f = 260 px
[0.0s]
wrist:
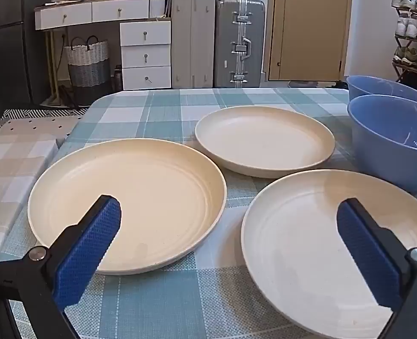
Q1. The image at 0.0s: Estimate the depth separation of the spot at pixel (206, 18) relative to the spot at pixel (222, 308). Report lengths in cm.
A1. Approximately 165.2 cm.

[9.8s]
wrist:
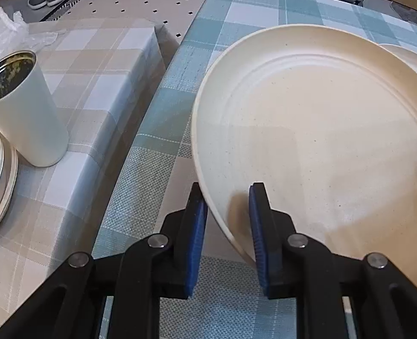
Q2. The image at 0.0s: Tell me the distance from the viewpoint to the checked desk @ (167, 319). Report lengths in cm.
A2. I'd say 19.2 cm.

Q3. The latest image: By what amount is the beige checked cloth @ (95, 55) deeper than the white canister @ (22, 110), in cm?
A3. My estimate is 24.3 cm.

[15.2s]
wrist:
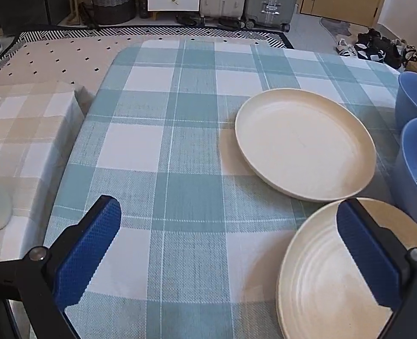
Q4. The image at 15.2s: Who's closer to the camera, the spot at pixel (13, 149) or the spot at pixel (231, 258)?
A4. I'd say the spot at pixel (231, 258).

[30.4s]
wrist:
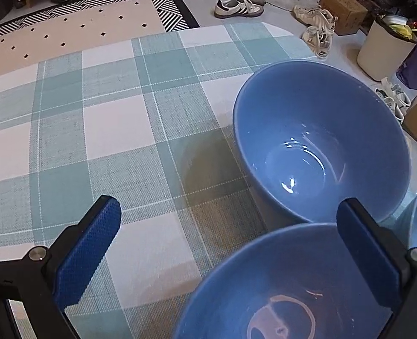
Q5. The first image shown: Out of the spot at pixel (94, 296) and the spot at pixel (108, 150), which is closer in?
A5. The spot at pixel (94, 296) is nearer.

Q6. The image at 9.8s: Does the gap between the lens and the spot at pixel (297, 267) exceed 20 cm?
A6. Nope.

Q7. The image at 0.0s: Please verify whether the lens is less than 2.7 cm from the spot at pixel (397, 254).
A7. Nope.

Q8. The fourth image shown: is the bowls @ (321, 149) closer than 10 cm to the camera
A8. Nope.

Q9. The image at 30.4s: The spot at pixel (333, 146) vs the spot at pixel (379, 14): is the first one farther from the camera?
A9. Nope.

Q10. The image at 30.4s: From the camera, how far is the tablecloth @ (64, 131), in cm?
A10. Estimated at 31.7 cm.

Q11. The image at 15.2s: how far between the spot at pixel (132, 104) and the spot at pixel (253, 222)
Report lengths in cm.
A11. They're about 28.4 cm apart.

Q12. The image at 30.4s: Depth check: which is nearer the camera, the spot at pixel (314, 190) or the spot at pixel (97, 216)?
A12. The spot at pixel (97, 216) is closer to the camera.

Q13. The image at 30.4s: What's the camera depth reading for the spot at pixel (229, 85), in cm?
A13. That's 37.8 cm.

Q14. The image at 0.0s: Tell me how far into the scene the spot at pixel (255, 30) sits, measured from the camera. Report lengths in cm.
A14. 194.6 cm or so.

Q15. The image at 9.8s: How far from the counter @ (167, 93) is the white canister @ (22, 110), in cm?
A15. Close to 18.1 cm.

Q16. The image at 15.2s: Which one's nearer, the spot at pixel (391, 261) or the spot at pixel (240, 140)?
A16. Should be the spot at pixel (391, 261).

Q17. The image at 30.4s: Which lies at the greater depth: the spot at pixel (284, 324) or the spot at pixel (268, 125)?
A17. The spot at pixel (268, 125), by depth.

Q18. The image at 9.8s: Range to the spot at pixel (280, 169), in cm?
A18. The depth is 16.9 cm.

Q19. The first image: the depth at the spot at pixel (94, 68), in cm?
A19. About 198.3 cm.

